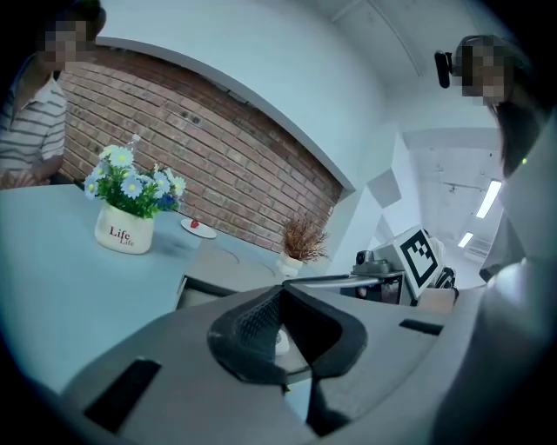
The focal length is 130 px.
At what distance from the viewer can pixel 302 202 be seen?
0.865m

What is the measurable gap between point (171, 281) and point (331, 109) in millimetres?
1095

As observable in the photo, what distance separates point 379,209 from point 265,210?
39.43 inches

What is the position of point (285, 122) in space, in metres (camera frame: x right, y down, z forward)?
(0.029, -0.527, 0.603)

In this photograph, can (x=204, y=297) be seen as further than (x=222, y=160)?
No

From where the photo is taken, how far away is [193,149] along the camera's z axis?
0.523 meters

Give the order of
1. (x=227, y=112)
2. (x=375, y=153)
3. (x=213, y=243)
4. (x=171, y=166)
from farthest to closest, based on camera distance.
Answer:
(x=375, y=153), (x=227, y=112), (x=171, y=166), (x=213, y=243)

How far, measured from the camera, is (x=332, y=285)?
10.8 centimetres

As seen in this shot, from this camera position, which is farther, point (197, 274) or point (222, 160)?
point (222, 160)

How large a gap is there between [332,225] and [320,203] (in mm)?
194

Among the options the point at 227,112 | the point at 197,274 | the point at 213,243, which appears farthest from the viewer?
the point at 227,112

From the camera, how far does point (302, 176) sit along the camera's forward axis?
822 millimetres

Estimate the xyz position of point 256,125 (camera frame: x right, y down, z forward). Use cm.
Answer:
(-12.8, -53.2, 62.5)

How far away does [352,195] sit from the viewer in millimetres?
915

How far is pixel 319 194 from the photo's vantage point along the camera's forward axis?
917 millimetres

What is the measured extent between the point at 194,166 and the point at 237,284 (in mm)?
603

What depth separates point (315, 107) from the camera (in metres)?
0.613

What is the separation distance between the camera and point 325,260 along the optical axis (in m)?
0.893

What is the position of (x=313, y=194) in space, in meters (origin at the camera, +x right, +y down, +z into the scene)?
(0.239, -0.193, 0.892)

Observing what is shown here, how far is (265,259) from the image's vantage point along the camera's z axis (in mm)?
602

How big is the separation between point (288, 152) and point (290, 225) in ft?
1.607

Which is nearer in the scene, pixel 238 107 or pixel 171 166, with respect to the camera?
pixel 171 166

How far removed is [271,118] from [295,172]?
35.7 cm
